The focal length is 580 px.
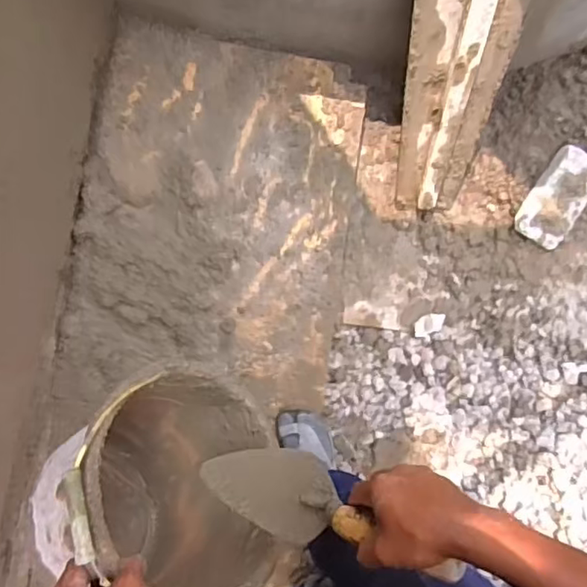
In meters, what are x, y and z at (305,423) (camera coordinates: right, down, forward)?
(0.025, 0.263, 1.176)

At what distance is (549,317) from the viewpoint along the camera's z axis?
46.16 inches

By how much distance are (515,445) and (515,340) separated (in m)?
0.220

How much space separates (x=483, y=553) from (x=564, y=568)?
2.03 inches

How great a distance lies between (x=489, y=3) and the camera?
854 millimetres

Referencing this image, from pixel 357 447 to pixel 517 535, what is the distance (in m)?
0.781

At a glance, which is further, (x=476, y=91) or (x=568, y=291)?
(x=568, y=291)

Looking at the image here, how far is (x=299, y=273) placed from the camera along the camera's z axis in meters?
1.213

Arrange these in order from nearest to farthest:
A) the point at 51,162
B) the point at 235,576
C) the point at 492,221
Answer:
the point at 235,576, the point at 51,162, the point at 492,221

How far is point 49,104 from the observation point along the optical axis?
35.99 inches

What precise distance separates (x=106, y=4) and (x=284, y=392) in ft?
2.720

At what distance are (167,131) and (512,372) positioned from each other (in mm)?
854

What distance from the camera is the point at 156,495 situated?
2.572 ft

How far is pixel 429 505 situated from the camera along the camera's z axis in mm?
446

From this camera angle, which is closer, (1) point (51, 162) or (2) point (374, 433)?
(1) point (51, 162)

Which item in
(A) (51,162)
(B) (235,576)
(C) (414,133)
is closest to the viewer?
(B) (235,576)

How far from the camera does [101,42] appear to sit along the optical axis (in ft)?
3.644

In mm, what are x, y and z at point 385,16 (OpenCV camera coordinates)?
(170, -513, 1075)

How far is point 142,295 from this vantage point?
3.847 feet

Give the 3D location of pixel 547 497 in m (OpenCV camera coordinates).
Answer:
(0.449, 0.361, 1.022)

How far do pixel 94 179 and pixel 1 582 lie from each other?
75.1 cm

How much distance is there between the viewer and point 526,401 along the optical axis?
1.118 m

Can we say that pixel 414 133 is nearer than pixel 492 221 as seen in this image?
Yes
